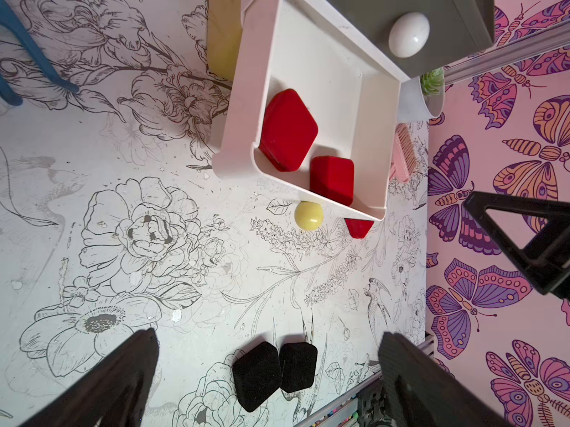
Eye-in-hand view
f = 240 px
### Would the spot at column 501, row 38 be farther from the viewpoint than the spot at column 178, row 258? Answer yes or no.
Yes

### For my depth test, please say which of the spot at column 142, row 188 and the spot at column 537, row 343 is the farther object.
Of the spot at column 142, row 188 and the spot at column 537, row 343, the more remote from the camera is the spot at column 537, row 343.

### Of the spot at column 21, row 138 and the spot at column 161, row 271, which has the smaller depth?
Comparing how far the spot at column 21, row 138 and the spot at column 161, row 271 are from the camera, the nearer is the spot at column 21, row 138.

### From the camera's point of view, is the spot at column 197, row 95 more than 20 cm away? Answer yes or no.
Yes

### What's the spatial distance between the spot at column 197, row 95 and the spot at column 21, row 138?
A straight line from the spot at column 197, row 95 to the spot at column 21, row 138 would be 15.6 cm long.

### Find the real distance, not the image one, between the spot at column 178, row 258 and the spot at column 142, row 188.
The Euclidean distance from the spot at column 178, row 258 to the spot at column 142, row 188 measures 7.6 cm.

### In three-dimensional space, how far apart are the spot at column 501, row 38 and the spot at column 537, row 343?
The vector from the spot at column 501, row 38 to the spot at column 537, row 343 has a length of 70.5 cm.

